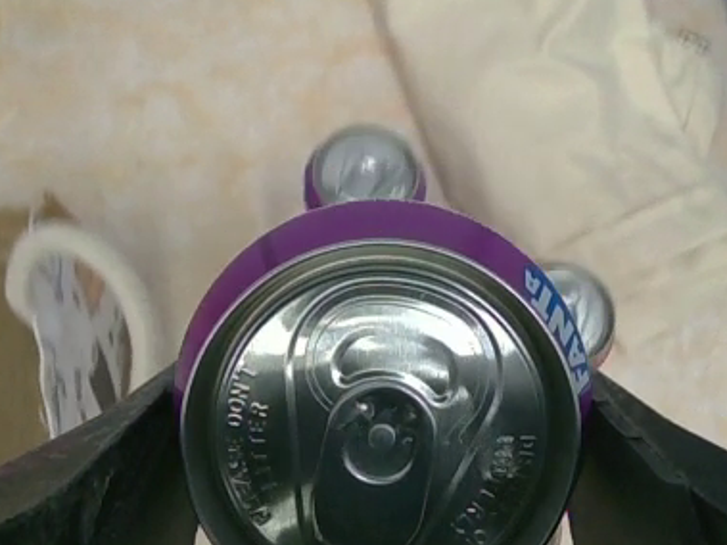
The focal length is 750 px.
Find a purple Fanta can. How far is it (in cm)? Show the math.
Position in the image: (384, 373)
Opposite edges: (181, 416), (582, 416)
Apparent span = 582 - 181 = 401 px
True span ~ 5.6 cm
Depth = focal length * true span / apparent span = 750 * 5.6 / 401 = 10.5 cm
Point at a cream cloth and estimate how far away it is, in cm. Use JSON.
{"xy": [562, 114], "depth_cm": 48.1}
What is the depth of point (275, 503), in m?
0.104
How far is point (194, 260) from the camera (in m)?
0.478
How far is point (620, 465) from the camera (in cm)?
10.2
